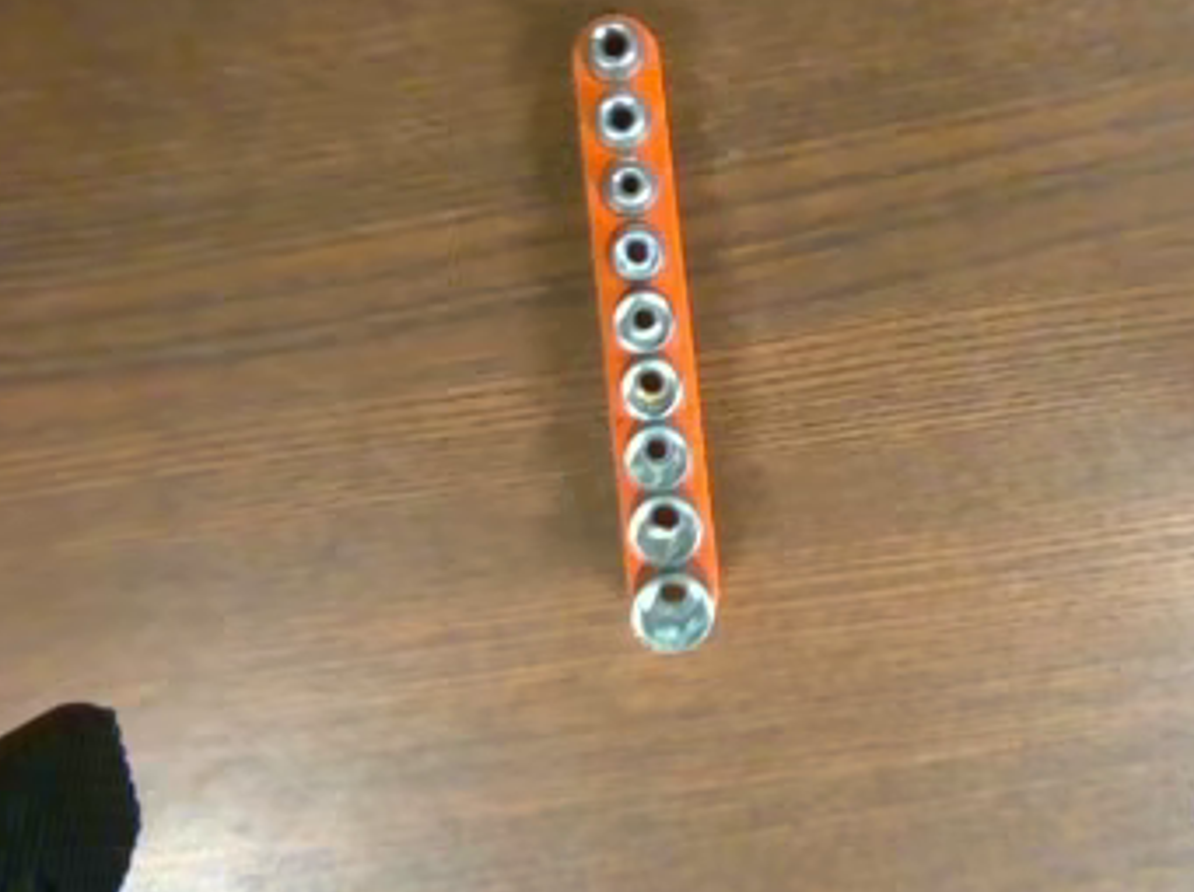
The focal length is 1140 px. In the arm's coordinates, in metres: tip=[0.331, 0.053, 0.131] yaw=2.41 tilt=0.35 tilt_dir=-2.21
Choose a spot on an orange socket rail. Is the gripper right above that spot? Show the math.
Orange socket rail: at (660, 463)
Spot straight below the gripper: (692, 466)
Offset right in the image: about -0.006 m
Offset up in the image: about 0.000 m
Image right, in the arm's axes = (cos(yaw), sin(yaw)) = (cos(2.41), sin(2.41)) = (-0.744, 0.668)
Image up, in the arm's axes = (-sin(yaw), cos(yaw)) = (-0.668, -0.744)
Move = offset right * image right + offset up * image up = -0.006 * (-0.744, 0.668) + 0.000 * (-0.668, -0.744) = (0.004, -0.004) m
Target = tip + move = (0.331, 0.053) + (0.004, -0.004) = (0.335, 0.049) m
Length of the move = sqrt(0.004^2 + (-0.004)^2) = 0.006 m
Lined up (within 0.02 m)? 0.006 < 0.02, so yes
